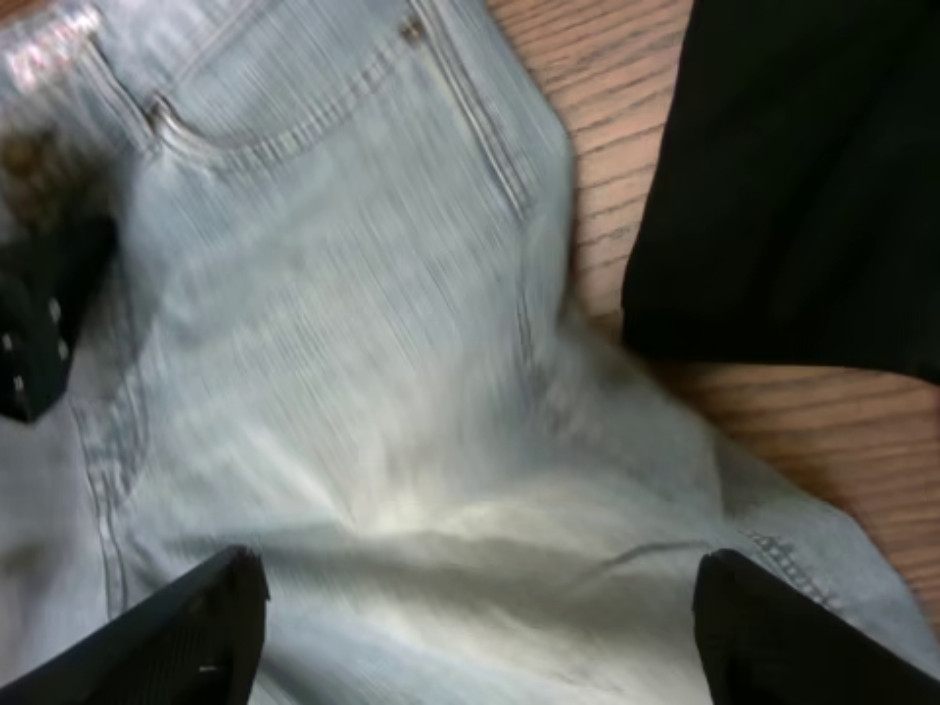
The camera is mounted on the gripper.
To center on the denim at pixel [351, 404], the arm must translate left.
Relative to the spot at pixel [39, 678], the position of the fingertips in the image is higher.
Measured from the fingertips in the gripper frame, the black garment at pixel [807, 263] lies 106 millimetres to the right, 12 millimetres up and 127 millimetres forward.
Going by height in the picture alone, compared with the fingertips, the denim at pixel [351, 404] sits higher.
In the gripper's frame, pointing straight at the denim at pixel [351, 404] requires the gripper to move down.
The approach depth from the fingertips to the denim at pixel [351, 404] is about 159 millimetres.
